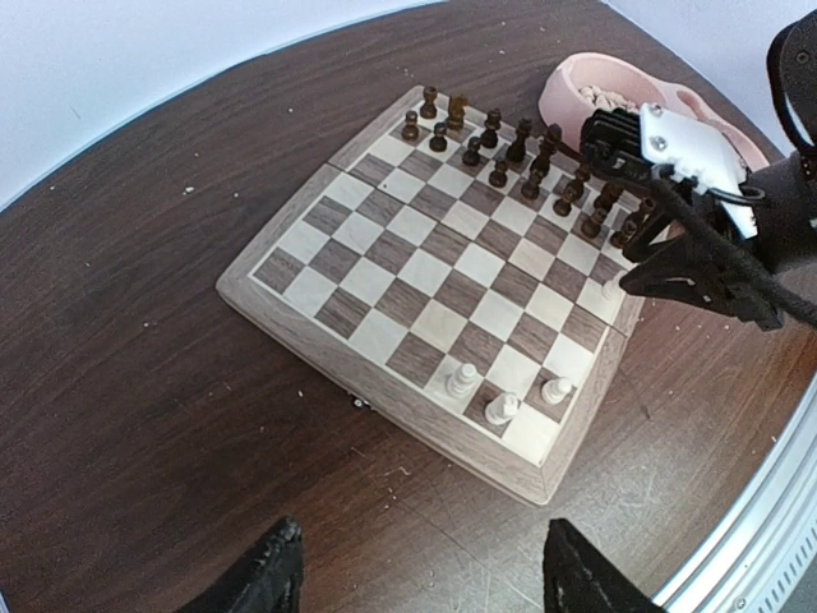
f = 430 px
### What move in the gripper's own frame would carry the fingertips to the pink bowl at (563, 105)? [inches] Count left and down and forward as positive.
(-5.7, -5.0, 15.3)

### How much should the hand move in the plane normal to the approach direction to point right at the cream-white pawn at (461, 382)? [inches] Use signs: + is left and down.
(-0.9, 2.4)

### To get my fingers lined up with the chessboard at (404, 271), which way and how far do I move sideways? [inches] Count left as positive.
0.6

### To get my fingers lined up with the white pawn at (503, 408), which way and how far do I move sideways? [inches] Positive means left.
-1.8

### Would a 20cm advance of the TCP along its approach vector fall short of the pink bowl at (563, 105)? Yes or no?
yes

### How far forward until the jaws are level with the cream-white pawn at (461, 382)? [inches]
6.6

